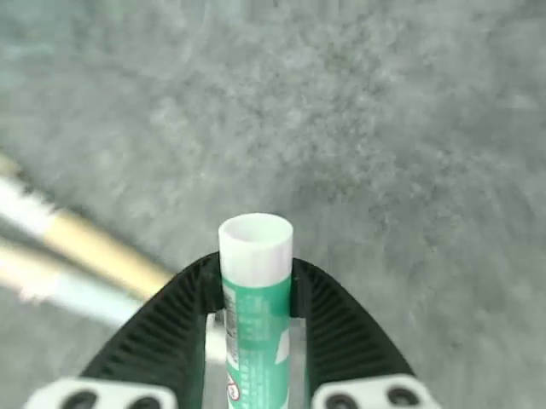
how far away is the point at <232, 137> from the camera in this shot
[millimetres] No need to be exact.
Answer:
From the viewpoint of this photo, the point at <232, 137> is 132 millimeters away.
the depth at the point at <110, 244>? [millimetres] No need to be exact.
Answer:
The camera sees the point at <110, 244> at a depth of 137 millimeters.
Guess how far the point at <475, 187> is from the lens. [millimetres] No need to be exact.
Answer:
The estimated depth of the point at <475, 187> from the camera is 142 millimeters.
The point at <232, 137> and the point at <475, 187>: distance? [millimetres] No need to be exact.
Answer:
The point at <232, 137> and the point at <475, 187> sit about 90 millimeters from each other.
